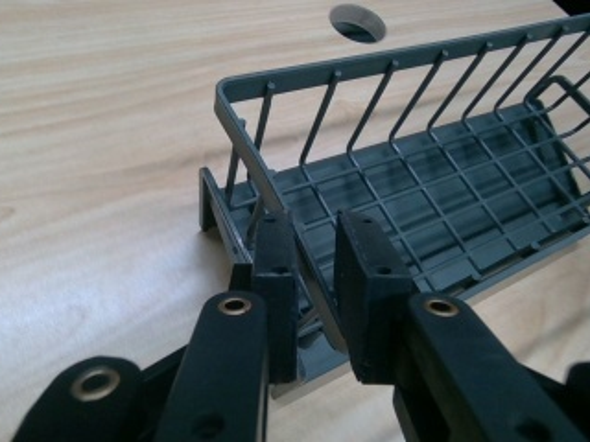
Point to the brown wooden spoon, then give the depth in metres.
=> I don't see any brown wooden spoon in this image.
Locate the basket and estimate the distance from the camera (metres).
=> (439, 185), 0.237m
